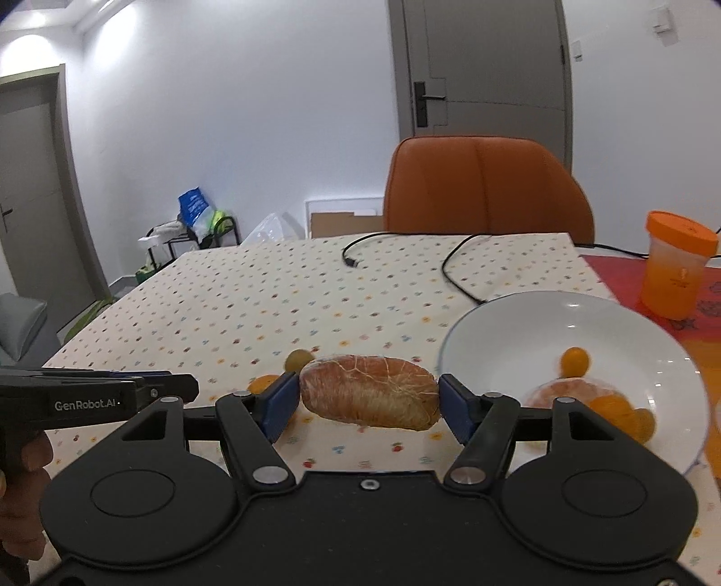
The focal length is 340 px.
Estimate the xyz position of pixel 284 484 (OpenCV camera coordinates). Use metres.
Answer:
(-0.016, 0.034, 0.054)

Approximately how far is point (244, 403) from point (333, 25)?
70.17 inches

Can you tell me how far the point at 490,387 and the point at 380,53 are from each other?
5.337 ft

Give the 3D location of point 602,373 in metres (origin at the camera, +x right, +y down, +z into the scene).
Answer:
(0.182, 0.059, 0.214)

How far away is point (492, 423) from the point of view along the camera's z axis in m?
0.077

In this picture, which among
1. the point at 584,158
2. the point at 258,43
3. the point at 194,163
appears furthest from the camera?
the point at 194,163

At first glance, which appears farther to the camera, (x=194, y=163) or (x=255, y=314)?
(x=194, y=163)

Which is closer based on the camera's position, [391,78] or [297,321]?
[297,321]

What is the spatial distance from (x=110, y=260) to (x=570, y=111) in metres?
3.313

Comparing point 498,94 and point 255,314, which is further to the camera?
point 498,94

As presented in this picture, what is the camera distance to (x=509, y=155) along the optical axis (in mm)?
618

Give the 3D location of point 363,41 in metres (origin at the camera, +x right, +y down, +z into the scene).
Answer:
(-0.034, -1.228, 1.268)

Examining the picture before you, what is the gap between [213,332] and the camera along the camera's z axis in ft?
1.070

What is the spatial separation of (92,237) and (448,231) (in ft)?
9.332

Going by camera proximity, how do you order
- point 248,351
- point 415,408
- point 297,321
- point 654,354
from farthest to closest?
point 297,321
point 248,351
point 654,354
point 415,408

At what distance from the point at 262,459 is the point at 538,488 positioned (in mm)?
54

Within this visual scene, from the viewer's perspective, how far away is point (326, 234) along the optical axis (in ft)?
5.639

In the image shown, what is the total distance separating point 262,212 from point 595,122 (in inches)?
68.70

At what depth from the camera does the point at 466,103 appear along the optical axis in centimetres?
134.5

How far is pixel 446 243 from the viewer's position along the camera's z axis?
0.484 metres

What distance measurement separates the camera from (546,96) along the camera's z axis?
4.064 feet

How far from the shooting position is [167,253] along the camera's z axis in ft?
6.303

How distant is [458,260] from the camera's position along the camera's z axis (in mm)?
427
